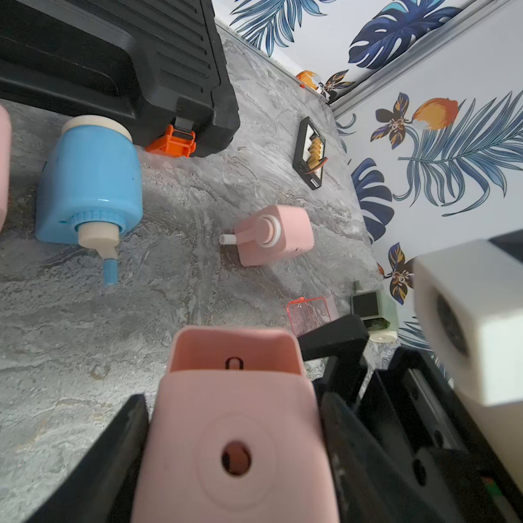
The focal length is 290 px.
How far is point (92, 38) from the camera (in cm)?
23.0
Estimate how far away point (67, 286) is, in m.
0.230
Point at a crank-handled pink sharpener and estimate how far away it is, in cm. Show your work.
Location: (236, 454)
Opposite edges: (150, 424), (320, 424)
Size in the image = 320 - 150 = 170 px
Actual size ≈ 4.5 cm
Distance from the camera = focal length · actual size / size in the image = 290 · 4.5 / 170 = 7.7 cm
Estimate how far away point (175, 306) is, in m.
0.292
